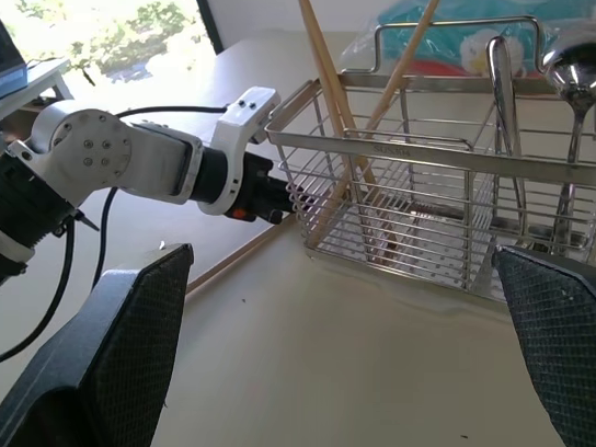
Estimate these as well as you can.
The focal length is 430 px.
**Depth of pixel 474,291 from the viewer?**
About 32.4 cm.

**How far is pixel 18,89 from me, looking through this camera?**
About 102.9 cm.

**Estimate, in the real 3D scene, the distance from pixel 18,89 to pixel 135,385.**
About 122.2 cm.

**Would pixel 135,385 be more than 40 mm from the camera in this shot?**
Yes.

